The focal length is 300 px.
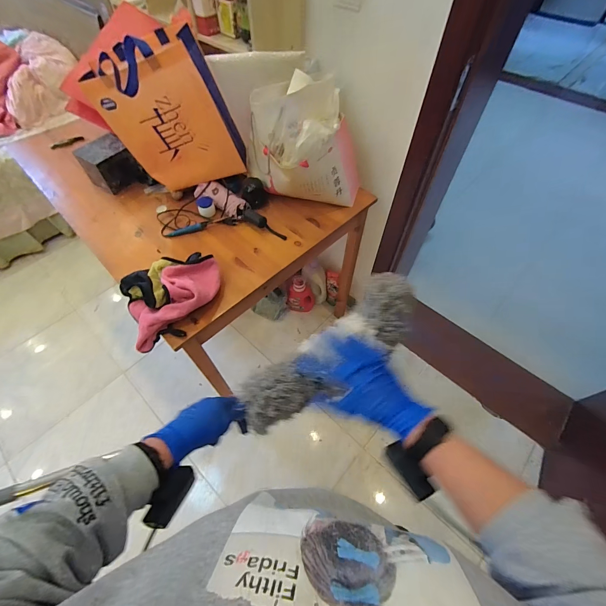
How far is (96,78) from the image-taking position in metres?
0.66

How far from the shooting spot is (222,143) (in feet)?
2.67

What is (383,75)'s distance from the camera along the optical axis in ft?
2.47

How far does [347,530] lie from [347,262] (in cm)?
100.0

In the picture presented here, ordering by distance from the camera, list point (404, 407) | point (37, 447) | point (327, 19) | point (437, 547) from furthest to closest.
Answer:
point (37, 447) > point (327, 19) > point (404, 407) > point (437, 547)

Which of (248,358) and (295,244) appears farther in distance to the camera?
(248,358)

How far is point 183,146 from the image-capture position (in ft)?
2.65

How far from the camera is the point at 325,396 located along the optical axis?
0.51 m

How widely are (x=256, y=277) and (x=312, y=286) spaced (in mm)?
700

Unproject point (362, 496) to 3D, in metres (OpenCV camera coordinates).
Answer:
(0.217, 0.697, 1.091)

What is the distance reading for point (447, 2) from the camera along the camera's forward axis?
59.0 centimetres

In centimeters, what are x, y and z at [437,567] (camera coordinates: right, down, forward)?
(9.6, 18.8, 21.5)

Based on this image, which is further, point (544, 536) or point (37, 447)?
point (37, 447)

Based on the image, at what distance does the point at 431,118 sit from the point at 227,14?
61.9 cm

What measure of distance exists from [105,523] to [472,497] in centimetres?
38.2

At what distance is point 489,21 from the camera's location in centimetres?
59.5

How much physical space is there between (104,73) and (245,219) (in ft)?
1.40

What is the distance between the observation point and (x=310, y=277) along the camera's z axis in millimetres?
1431

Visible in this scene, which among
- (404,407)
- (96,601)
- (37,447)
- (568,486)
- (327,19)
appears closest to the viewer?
(96,601)

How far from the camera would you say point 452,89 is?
66.8 cm

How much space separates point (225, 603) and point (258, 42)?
1.02m

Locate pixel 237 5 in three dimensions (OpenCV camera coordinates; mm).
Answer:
(-167, -759, 771)

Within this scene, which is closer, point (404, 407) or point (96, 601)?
point (96, 601)
